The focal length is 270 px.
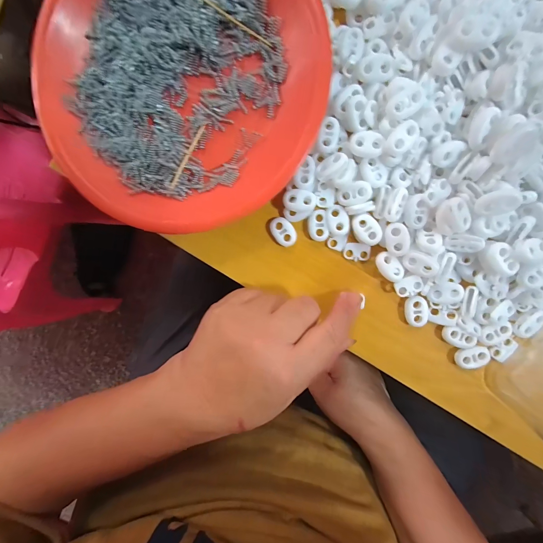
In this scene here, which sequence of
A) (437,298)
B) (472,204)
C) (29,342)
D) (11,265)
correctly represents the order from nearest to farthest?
(472,204) → (437,298) → (11,265) → (29,342)

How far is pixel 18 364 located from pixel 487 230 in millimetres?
1272

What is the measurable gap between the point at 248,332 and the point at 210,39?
19.5 centimetres

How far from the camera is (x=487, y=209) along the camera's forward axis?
16.3cm

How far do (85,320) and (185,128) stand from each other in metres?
0.874

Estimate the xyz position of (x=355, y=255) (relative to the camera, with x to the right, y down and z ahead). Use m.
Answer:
(0.061, -0.011, 0.197)

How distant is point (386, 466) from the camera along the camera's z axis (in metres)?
0.229

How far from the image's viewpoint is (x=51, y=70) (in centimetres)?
19.0

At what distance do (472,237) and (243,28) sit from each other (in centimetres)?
20.5

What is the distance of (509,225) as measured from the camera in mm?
167

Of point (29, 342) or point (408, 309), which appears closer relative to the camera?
point (408, 309)

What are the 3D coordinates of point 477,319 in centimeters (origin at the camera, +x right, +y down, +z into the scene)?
(14.2, 3.3, 18.8)

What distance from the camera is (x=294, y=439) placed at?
10.01 inches

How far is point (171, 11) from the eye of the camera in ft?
0.603

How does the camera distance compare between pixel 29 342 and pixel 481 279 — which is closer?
pixel 481 279

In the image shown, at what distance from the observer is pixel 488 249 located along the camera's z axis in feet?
0.560

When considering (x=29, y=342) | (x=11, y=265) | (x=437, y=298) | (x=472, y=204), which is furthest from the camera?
(x=29, y=342)

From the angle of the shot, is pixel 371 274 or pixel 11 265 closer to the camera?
pixel 371 274

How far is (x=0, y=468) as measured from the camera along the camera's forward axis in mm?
199

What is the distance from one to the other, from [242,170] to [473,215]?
0.155 metres

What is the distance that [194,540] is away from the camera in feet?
0.549

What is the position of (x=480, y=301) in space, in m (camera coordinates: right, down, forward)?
(0.142, 0.021, 0.186)

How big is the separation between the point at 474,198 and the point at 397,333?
0.332ft
